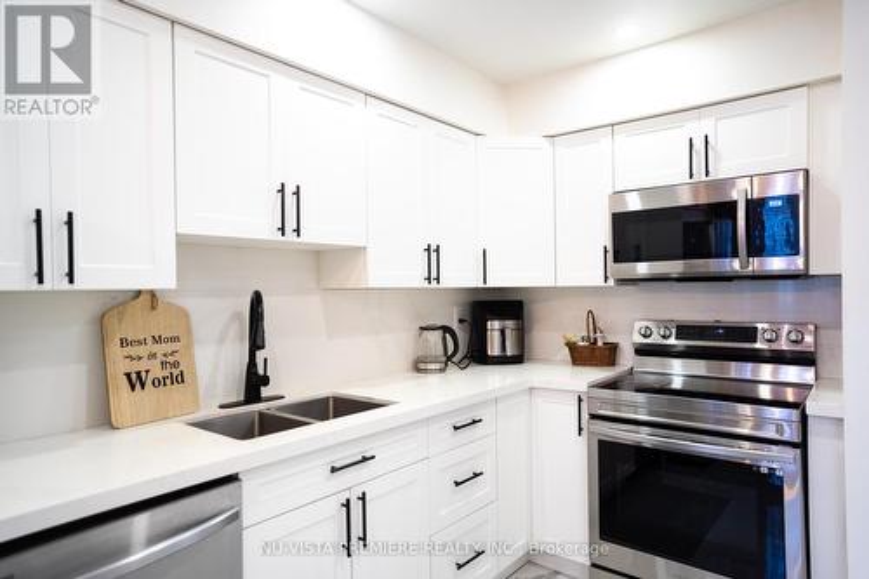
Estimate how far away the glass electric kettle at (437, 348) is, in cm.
271.5
